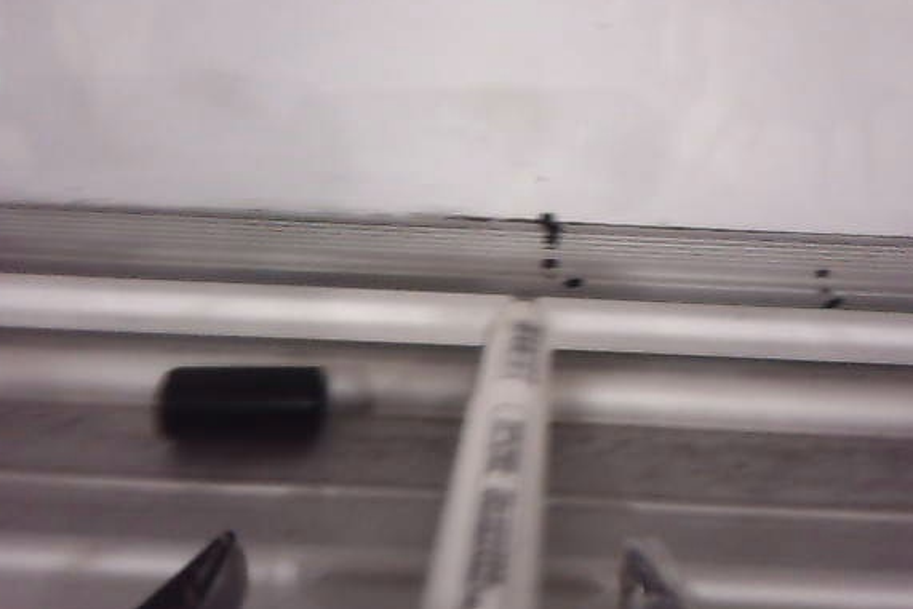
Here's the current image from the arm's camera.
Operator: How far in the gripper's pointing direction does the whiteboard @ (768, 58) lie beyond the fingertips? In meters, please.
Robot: About 0.086 m.
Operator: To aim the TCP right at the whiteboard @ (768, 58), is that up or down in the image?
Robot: Go up to aim at the whiteboard @ (768, 58).
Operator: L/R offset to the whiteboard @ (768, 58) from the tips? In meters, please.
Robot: Something like 0.062 m right.
